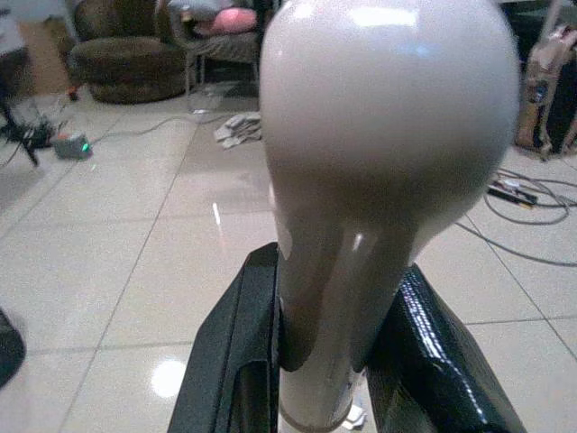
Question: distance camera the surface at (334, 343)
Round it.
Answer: 7 centimeters

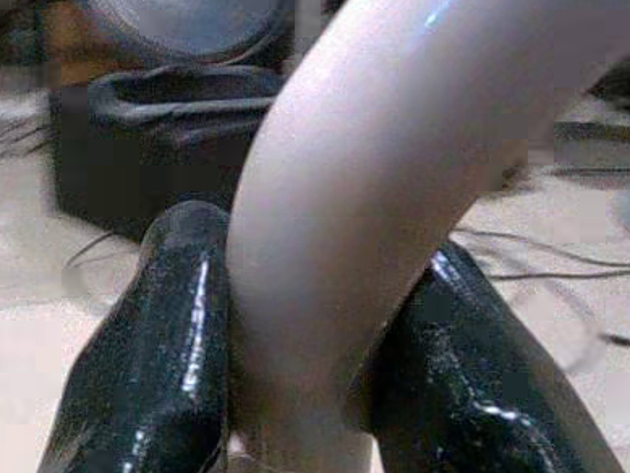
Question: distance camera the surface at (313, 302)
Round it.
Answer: 7 centimeters

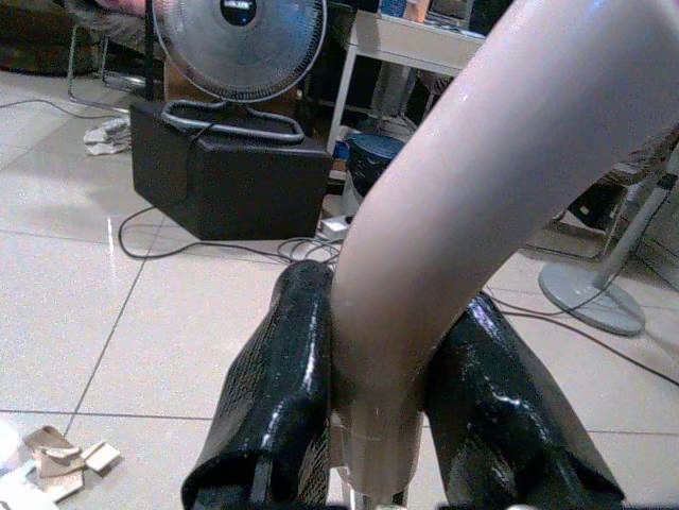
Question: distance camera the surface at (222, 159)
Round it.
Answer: 112 centimeters

